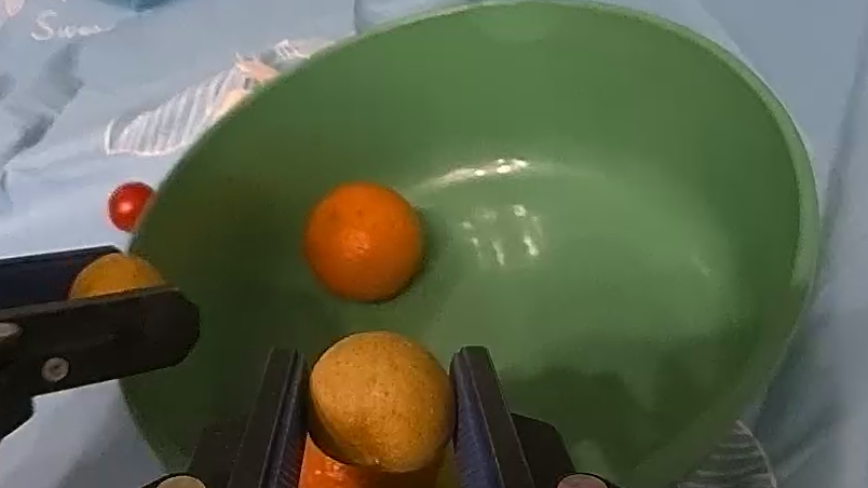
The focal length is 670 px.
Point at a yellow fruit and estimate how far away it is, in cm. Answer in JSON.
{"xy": [380, 392], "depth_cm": 10.4}
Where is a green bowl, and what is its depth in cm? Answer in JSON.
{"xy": [613, 192], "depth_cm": 24.5}
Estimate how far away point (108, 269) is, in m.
0.150
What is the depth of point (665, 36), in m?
0.205
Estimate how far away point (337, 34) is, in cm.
41.0
